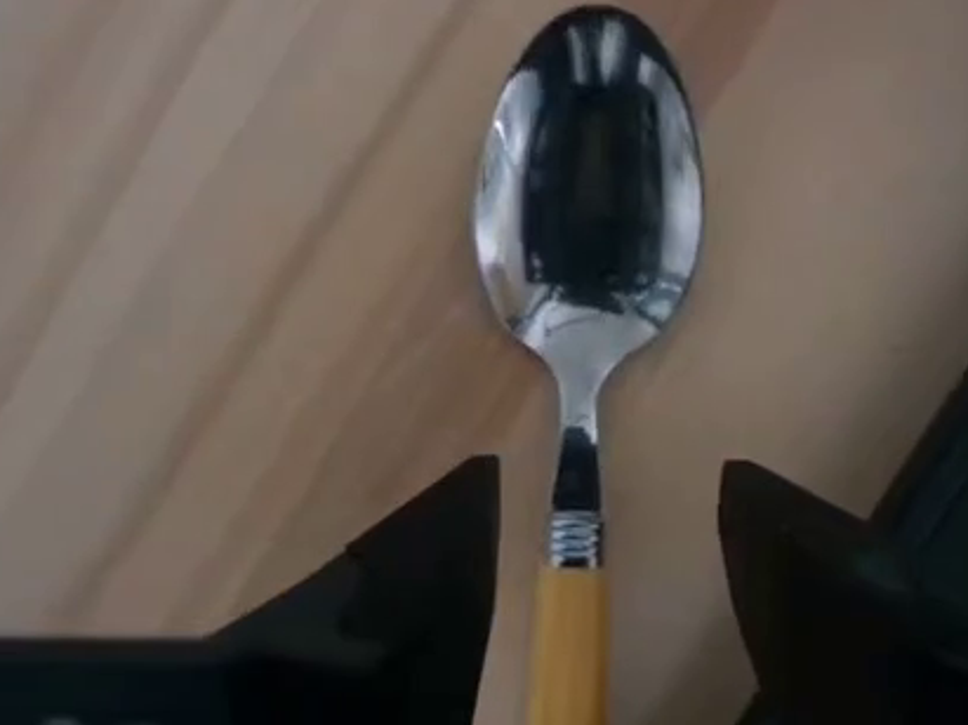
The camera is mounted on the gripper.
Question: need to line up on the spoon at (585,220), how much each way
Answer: Move the gripper 0.5 centimetres to the left and 3.5 centimetres up.

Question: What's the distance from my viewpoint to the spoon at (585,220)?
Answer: It's about 13.2 centimetres away.

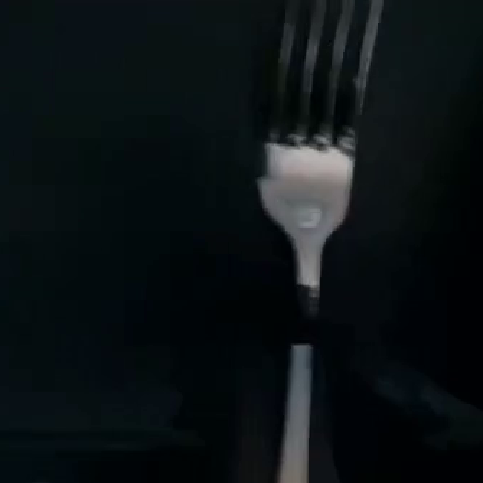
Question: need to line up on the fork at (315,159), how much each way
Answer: Move the gripper 0.7 centimetres to the right and 4.1 centimetres up.

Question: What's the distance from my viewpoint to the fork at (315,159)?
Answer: It's about 10.8 centimetres away.

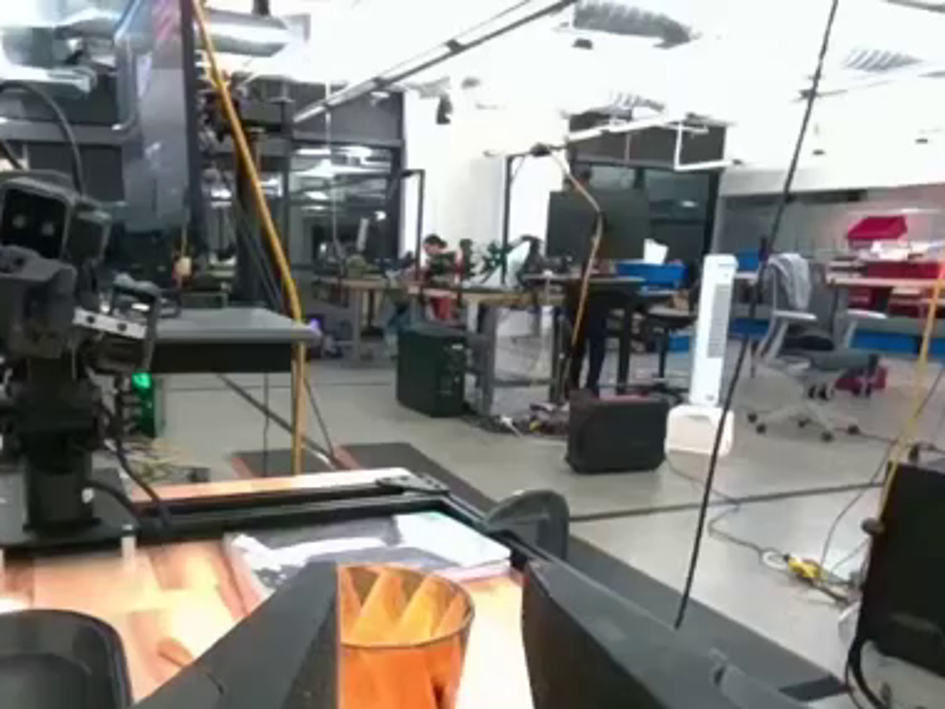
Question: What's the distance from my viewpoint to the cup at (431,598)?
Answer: It's about 38.8 centimetres away.

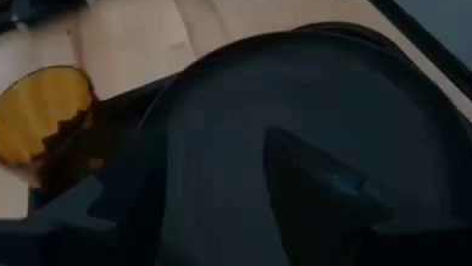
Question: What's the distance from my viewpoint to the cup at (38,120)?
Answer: It's about 29.6 centimetres away.

